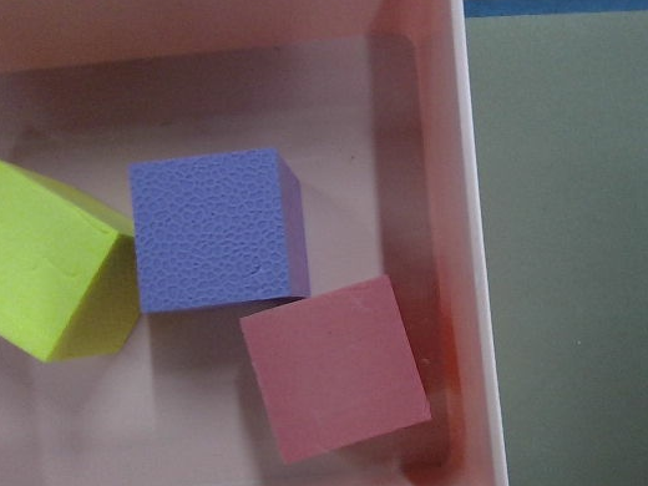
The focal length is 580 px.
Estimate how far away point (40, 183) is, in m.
0.239
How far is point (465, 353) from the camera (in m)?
0.228
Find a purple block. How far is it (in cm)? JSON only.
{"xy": [218, 218], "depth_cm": 23.2}
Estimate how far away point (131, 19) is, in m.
0.266
